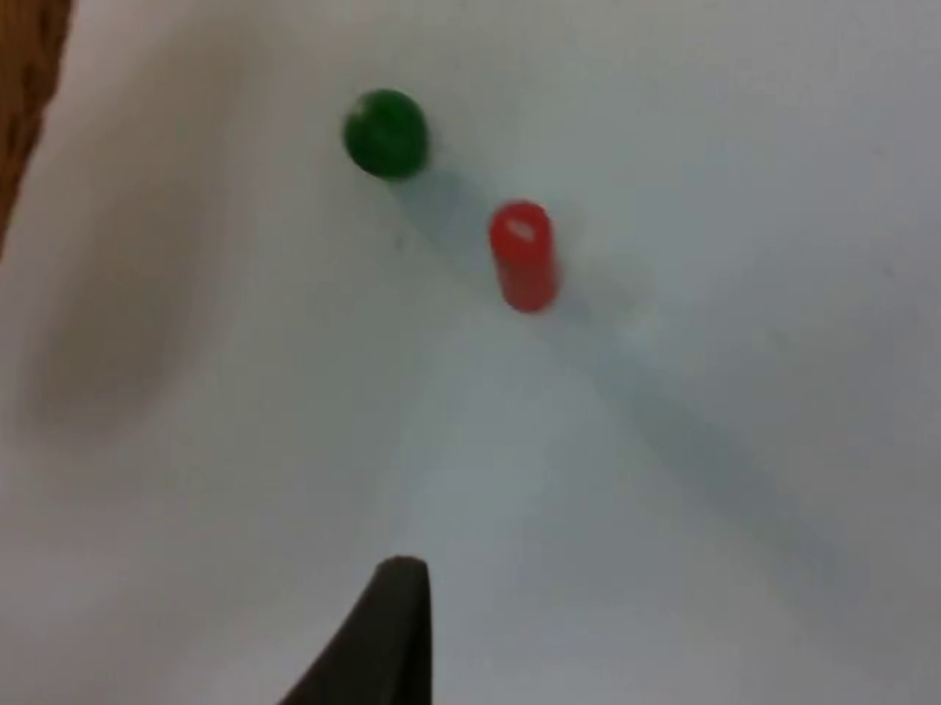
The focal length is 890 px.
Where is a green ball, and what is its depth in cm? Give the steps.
Location: (387, 140)
Edge pixels: (385, 90), (385, 178)
Apparent span = 178 − 90 = 88 px
True span ≈ 4.3 cm
Depth = focal length × true span / apparent span = 890 × 4.3 / 88 = 43.5 cm
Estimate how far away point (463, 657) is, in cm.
40.1
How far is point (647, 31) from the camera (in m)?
0.493
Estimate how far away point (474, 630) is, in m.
0.404
